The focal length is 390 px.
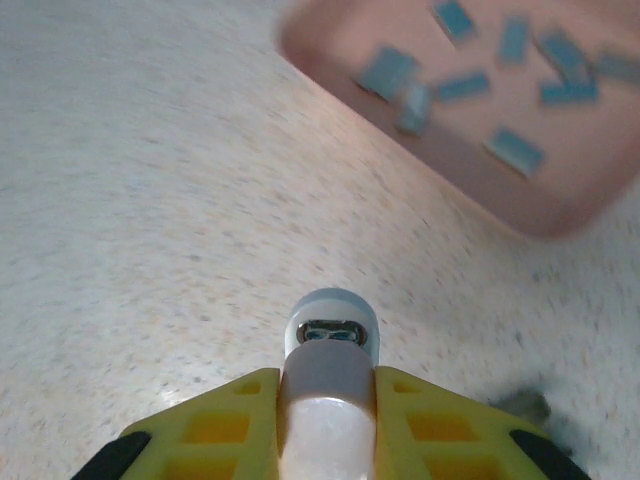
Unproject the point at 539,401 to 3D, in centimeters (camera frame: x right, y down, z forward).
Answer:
(9.6, 7.0, 17.1)

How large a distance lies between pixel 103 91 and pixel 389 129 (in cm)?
21.6

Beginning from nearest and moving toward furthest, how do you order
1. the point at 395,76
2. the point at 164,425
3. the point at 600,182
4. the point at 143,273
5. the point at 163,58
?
the point at 164,425
the point at 600,182
the point at 395,76
the point at 143,273
the point at 163,58

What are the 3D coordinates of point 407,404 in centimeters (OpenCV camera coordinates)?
(1.6, 2.9, 7.1)

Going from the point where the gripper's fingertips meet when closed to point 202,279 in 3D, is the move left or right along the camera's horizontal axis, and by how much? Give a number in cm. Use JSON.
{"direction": "left", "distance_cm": 7.6}

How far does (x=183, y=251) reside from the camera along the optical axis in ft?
0.824

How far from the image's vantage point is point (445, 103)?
0.217 meters

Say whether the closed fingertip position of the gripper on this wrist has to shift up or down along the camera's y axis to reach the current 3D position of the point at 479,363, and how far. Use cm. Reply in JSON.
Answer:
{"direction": "down", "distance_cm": 2.6}

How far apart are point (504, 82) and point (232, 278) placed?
0.625 feet

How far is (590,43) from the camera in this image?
201mm

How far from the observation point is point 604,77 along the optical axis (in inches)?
7.72

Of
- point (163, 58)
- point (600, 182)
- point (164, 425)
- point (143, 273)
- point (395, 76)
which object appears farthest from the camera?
point (163, 58)

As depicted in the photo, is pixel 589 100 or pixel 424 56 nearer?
pixel 589 100

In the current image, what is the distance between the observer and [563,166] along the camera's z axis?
19.6cm

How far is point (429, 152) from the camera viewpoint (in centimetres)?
21.7

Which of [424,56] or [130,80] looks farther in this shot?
[130,80]

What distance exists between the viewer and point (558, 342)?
188 millimetres

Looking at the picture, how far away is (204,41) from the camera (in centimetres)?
27.0

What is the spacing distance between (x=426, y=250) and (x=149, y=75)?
0.229 metres

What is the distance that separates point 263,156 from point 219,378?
138 millimetres

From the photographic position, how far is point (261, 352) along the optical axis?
0.747 feet

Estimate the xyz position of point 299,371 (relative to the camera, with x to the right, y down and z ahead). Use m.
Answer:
(-0.005, 0.027, 0.083)

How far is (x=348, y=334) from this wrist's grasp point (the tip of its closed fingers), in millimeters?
15

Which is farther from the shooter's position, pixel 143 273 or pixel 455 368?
pixel 143 273

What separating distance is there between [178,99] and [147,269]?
11.8cm

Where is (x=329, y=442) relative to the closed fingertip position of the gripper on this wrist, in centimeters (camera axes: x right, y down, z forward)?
(0.0, 0.5, -1.5)

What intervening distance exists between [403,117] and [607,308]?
0.464ft
